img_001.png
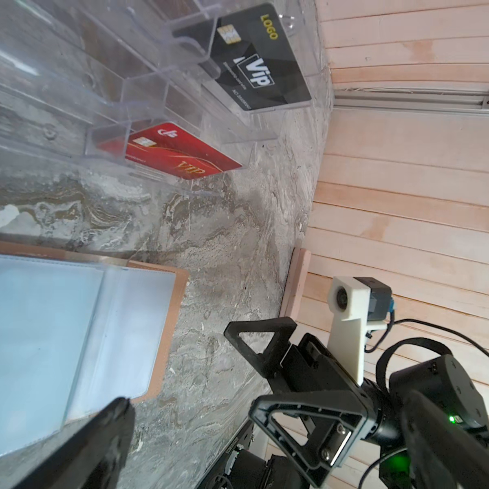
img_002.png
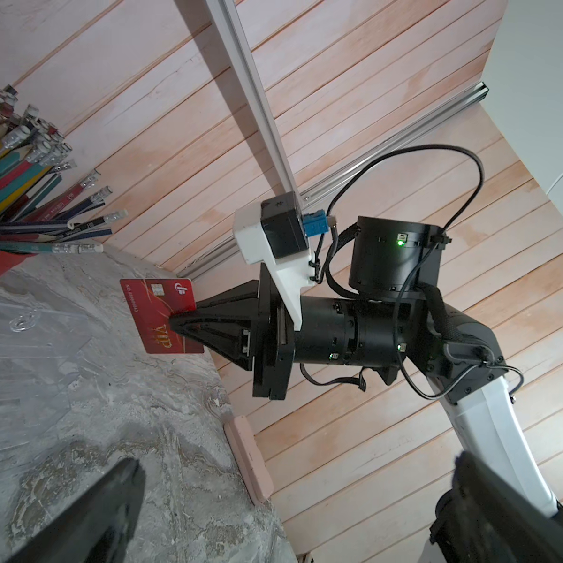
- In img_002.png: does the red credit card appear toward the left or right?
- Left.
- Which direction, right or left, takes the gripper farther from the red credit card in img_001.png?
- Right.
